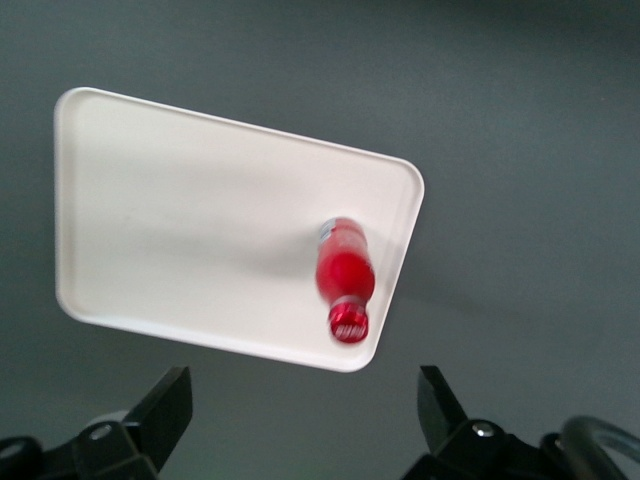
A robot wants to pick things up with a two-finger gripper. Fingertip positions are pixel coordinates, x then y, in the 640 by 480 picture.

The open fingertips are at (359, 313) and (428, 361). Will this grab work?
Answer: No

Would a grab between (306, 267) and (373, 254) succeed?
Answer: No

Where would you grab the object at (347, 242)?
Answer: [[312, 301], [378, 291]]

